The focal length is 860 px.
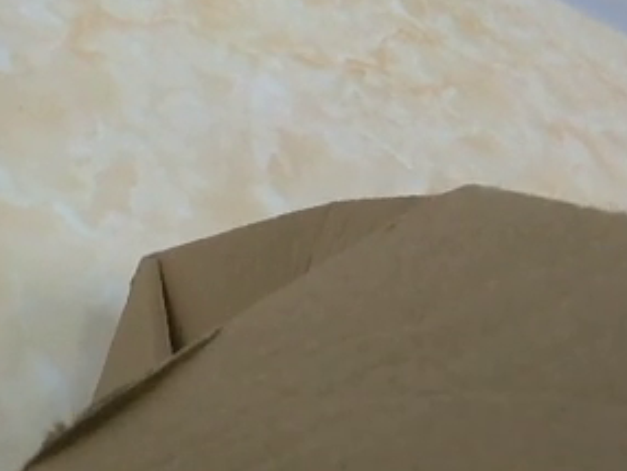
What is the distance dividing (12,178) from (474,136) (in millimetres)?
270

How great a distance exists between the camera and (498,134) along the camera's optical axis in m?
0.500

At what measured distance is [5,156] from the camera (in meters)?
0.309

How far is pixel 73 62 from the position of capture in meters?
0.354

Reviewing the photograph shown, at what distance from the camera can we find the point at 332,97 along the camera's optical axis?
43.5 cm

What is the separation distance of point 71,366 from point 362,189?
0.178 metres

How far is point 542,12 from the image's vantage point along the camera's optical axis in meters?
0.628

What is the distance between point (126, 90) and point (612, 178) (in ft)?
1.061

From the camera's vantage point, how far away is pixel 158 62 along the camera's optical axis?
38.2 centimetres

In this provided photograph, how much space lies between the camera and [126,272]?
308mm

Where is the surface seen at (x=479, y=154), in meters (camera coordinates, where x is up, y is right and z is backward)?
(0.044, 0.090, -0.477)

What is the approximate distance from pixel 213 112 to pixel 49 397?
16.2 centimetres

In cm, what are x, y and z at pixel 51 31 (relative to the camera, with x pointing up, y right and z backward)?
(8.5, -11.0, -35.7)

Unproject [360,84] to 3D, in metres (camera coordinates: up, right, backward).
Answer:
(0.079, 0.024, -0.454)

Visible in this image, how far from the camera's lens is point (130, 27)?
1.265ft

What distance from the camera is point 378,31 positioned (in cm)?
49.4
